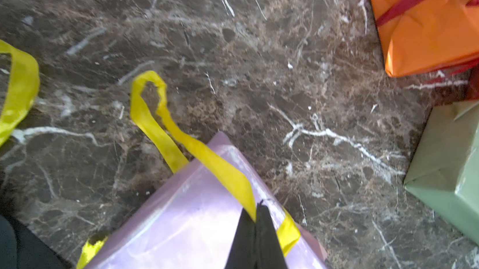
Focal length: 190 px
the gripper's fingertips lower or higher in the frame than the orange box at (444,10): Lower.
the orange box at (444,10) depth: 21.0 centimeters.
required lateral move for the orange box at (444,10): Right.
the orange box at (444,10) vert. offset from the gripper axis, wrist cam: 8.2 centimeters up.
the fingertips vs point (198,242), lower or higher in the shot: Higher.
